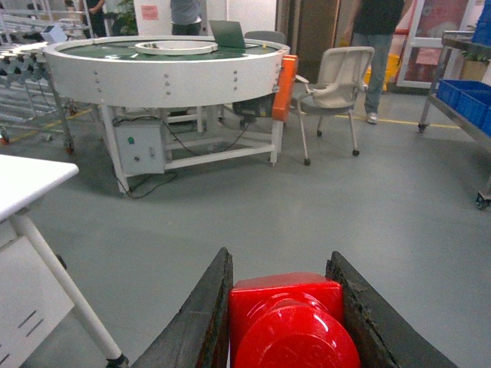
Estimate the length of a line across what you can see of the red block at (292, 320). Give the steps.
Physical span ≈ 3.0 cm
Opposite edges: (229, 320), (343, 320)
Span in pixels = 343 − 229 = 114 px
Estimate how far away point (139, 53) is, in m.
2.13
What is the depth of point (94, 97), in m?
1.67
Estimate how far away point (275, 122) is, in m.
2.25
